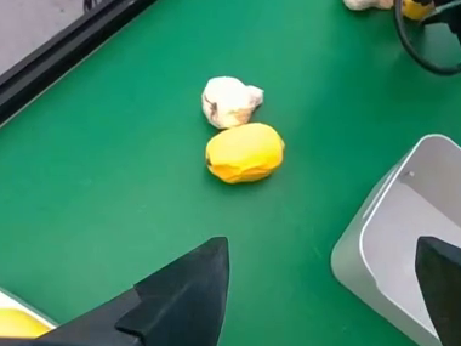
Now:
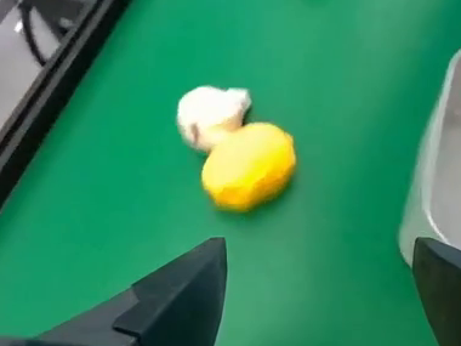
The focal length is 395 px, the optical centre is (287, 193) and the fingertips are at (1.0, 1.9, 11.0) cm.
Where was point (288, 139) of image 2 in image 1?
[281, 145]
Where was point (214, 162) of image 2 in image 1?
[219, 140]
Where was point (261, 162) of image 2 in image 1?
[255, 155]
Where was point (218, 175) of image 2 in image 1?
[219, 152]
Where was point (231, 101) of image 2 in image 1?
[248, 95]
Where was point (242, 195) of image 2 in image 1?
[232, 173]
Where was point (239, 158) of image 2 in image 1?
[240, 146]
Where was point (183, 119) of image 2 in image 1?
[208, 96]
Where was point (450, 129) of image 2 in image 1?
[400, 183]
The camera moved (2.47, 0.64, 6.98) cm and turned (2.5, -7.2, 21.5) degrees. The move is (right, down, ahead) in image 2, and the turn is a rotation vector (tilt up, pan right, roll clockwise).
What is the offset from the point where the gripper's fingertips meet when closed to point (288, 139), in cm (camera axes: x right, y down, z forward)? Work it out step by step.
Match in image 1: (281, 145)
Lens distortion: small
With the camera's turn undone = (281, 145) rotated by (-2.5, 7.2, -21.5) degrees = (316, 158)
Parallax in x = 316 − 288 = 28 px
Pixels from centre = 316 − 287 = 29 px
Depth = (focal length × move right − pixels from centre × move ahead) / parallax = (395 × 2.47 − 29 × 6.98) / 28 = (975.65 − 202.42) / 28 = 773.23 / 28 = 27.6 cm
Right of the camera = (x − centre x) × depth / focal length = (288 − 287) × 27.6 / 395 = 0.1 cm
Down from the camera = (y − centre y) × depth / focal length = (139 − 193) × 27.6 / 395 = -3.8 cm
Offset = (right, down, depth) − fingertips = (0.1, -3.8, 27.6) − (1.0, 1.9, 11.0) = (-0.9, -5.7, 16.6) cm
Would closing now pinch that exact spot? no
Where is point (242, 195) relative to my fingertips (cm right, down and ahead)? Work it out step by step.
Match in image 1: (232, 173)
Lens distortion: small
With the camera's turn undone = (232, 173) rotated by (-2.5, 7.2, -21.5) degrees = (281, 202)
Parallax in x = 281 − 242 = 39 px
Pixels from centre = 281 − 287 = -6 px
Depth = (focal length × move right − pixels from centre × move ahead) / parallax = (395 × 2.47 − (-6) × 6.98) / 39 = (975.65 − (-41.88)) / 39 = 1017.53 / 39 = 26.1 cm
Right of the camera = (x − centre x) × depth / focal length = (242 − 287) × 26.1 / 395 = -3.0 cm
Down from the camera = (y − centre y) × depth / focal length = (195 − 193) × 26.1 / 395 = 0.1 cm
Offset = (right, down, depth) − fingertips = (-3.0, 0.1, 26.1) − (1.0, 1.9, 11.0) = (-4.0, -1.8, 15.1) cm
Would closing now pinch that exact spot? no
